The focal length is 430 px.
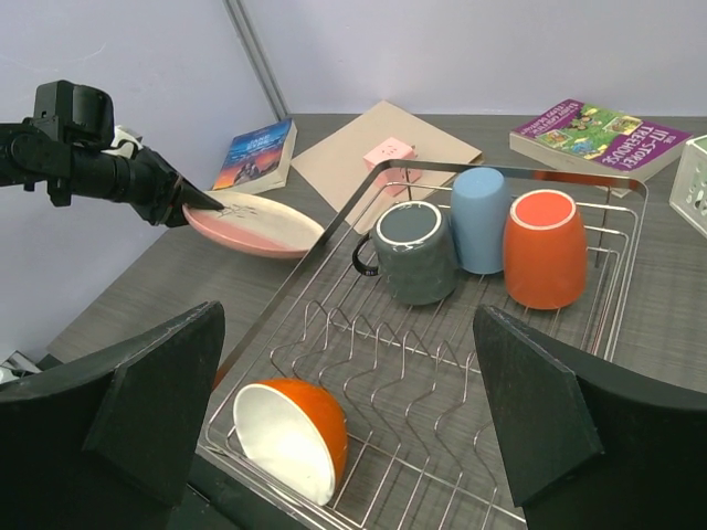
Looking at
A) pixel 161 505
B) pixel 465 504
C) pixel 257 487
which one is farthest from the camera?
pixel 257 487

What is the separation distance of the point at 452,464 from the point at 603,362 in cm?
34.2

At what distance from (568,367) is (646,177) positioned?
23.06 inches

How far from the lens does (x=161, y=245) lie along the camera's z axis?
2.583 feet

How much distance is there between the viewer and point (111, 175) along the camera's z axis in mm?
499

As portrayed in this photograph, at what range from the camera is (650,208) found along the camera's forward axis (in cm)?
52.8

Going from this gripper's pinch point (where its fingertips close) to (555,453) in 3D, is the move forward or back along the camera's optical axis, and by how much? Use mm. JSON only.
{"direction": "back", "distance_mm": 59}

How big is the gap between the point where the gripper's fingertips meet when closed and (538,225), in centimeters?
29.7

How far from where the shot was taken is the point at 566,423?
8.6 cm

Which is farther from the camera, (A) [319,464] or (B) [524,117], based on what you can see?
(B) [524,117]

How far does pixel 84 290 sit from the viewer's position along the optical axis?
0.74 metres

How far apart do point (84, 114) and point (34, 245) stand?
0.31m

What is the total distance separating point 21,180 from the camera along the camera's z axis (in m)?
0.41

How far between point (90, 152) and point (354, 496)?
0.46 metres

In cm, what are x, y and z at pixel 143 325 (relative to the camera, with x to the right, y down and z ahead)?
(-32.1, 9.2, 65.2)

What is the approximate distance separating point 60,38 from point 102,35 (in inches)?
2.56

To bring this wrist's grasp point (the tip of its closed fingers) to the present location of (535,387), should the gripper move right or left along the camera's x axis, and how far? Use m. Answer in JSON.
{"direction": "right", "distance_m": 0.045}

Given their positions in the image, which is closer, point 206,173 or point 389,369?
point 389,369

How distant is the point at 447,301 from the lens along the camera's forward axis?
1.701 ft

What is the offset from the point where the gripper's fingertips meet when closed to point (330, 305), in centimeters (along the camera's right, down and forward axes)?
(-2.9, 3.5, 42.0)

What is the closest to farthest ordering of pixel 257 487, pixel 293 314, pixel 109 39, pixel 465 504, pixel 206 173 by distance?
1. pixel 465 504
2. pixel 257 487
3. pixel 293 314
4. pixel 109 39
5. pixel 206 173

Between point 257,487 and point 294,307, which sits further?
point 294,307

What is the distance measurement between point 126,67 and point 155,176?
1.064 ft

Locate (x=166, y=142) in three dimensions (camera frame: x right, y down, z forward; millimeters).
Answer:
(-362, -233, 823)

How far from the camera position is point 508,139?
0.71m

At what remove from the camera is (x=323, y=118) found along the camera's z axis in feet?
3.15

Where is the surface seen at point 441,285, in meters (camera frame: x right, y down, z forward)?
(0.095, 0.023, 0.479)
